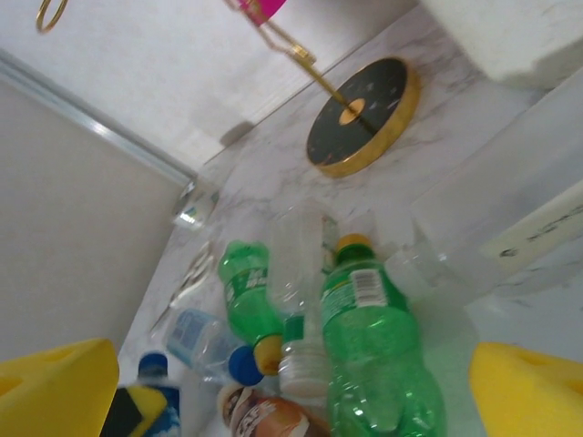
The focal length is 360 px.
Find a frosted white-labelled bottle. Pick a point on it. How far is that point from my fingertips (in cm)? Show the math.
Where the fingertips would meet: at (293, 359), depth ~ 9.3 cm
Frosted white-labelled bottle: at (503, 218), depth ~ 18.1 cm
Forward = object depth - fingertip depth = 18.1 - 9.3 = 8.8 cm
Right of the fingertips ~ 10.7 cm
Down from the fingertips ~ -3.8 cm
Straight-line distance = sqrt(forward**2 + right**2 + down**2) = sqrt(8.8**2 + 10.7**2 + (-3.8)**2) = 14.4 cm
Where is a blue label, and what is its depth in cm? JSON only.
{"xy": [162, 422], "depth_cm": 31.7}
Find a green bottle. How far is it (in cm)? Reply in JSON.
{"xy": [253, 320], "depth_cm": 30.8}
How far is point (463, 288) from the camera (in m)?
0.232
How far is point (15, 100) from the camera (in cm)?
75.2
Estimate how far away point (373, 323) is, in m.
0.210
